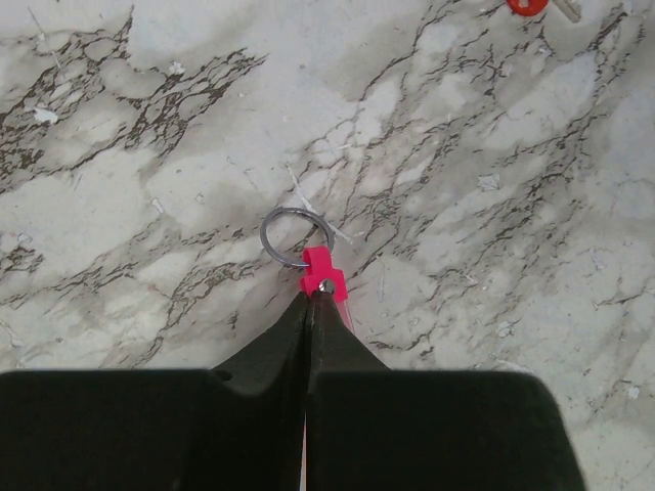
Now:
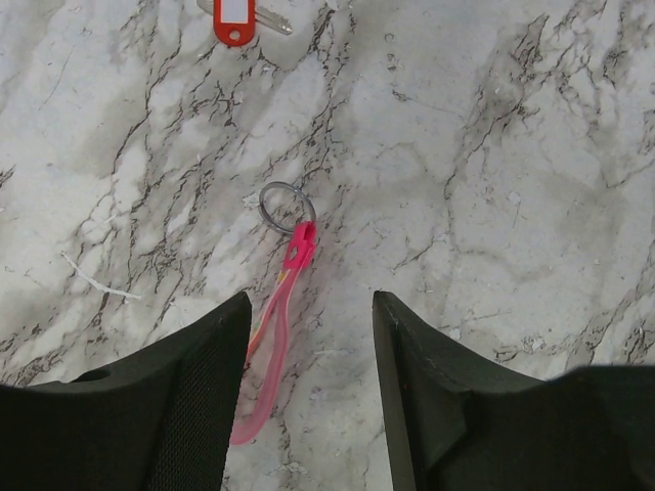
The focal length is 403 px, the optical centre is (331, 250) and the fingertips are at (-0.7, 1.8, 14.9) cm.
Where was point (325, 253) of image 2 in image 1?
[539, 263]
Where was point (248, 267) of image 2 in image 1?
[462, 249]
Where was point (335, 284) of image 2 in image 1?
[538, 298]
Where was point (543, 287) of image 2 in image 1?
out of view
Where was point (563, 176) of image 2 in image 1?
out of view
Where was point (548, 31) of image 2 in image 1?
out of view
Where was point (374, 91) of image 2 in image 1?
[637, 115]
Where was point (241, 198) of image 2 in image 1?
[477, 176]
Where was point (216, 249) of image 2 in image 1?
[438, 218]
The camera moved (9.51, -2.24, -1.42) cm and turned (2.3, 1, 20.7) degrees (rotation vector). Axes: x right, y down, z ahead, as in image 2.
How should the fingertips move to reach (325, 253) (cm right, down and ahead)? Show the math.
Match in image 1: (539, 263)
Lens distortion: small
Without the rotation = (539, 263) rotated by (-2.3, -1, -20.7) degrees = (524, 206)
Disparity in x = 524 - 325 = 199 px
Pixels from centre = 524 - 331 = 193 px
Depth = (focal length * move right - pixels from centre * move ahead) / disparity = (403 * 9.51 - 193 * (-1.42)) / 199 = (3832.53 - (-274.06)) / 199 = 4106.59 / 199 = 20.6 cm
Right of the camera = (x - centre x) * depth / focal length = (325 - 331) * 20.6 / 403 = -0.3 cm
Down from the camera = (y - centre y) * depth / focal length = (253 - 250) * 20.6 / 403 = 0.2 cm
Offset = (right, down, depth) - fingertips = (-0.3, 0.2, 20.6) - (-0.7, 1.8, 14.9) = (0.4, -1.6, 5.7) cm
Between the fingers? no
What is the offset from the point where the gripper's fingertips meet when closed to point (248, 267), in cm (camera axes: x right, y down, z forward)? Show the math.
Match in image 1: (462, 249)
Lens distortion: small
Without the rotation = (462, 249) rotated by (-2.3, -1, -20.7) degrees = (448, 220)
Disparity in x = 448 - 248 = 200 px
Pixels from centre = 448 - 331 = 117 px
Depth = (focal length * move right - pixels from centre * move ahead) / disparity = (403 * 9.51 - 117 * (-1.42)) / 200 = (3832.53 - (-166.14)) / 200 = 3998.67 / 200 = 20.0 cm
Right of the camera = (x - centre x) * depth / focal length = (248 - 331) * 20.0 / 403 = -4.1 cm
Down from the camera = (y - centre y) * depth / focal length = (267 - 250) * 20.0 / 403 = 0.8 cm
Offset = (right, down, depth) - fingertips = (-4.1, 0.8, 20.0) - (-0.7, 1.8, 14.9) = (-3.4, -1.0, 5.1) cm
Between the fingers? no
